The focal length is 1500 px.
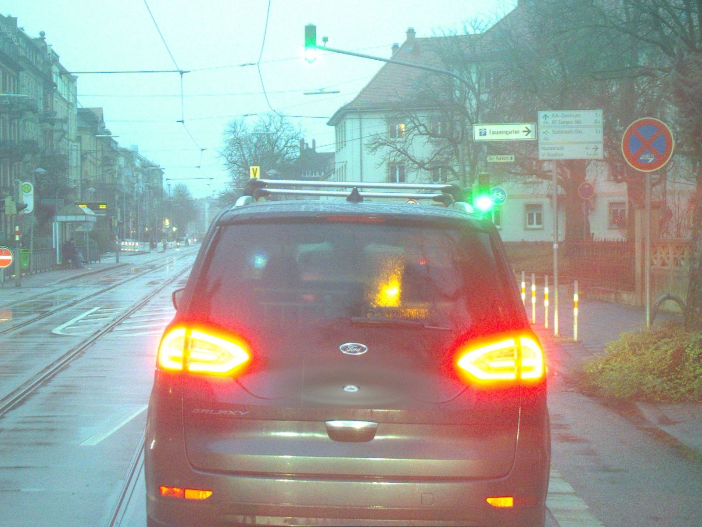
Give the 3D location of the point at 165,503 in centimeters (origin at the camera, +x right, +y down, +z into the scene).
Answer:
(-77, 99, 622)

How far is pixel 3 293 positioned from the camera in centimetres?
4653

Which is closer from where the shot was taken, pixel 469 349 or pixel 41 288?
pixel 469 349

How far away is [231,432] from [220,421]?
8cm

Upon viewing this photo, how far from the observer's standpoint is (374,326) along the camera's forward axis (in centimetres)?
614

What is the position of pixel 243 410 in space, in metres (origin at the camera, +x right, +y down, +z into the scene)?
(-0.44, 0.60, 6.17)

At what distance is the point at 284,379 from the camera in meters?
6.14

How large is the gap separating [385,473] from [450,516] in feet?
1.03

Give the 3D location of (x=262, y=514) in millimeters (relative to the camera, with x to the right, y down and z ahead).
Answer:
(-357, 1008, 6094)

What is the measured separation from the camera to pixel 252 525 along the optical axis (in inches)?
239

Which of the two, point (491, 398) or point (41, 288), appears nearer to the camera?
point (491, 398)

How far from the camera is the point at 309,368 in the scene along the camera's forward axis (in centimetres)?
617

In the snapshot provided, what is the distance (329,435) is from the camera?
6125mm

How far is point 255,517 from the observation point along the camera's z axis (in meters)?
6.04

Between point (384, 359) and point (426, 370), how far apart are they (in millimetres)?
179

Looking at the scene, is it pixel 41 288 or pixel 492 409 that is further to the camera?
pixel 41 288

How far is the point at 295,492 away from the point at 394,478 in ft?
1.34

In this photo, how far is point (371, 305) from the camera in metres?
6.17

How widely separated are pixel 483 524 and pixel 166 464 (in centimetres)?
133

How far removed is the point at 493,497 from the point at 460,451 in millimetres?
235

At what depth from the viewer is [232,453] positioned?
242 inches
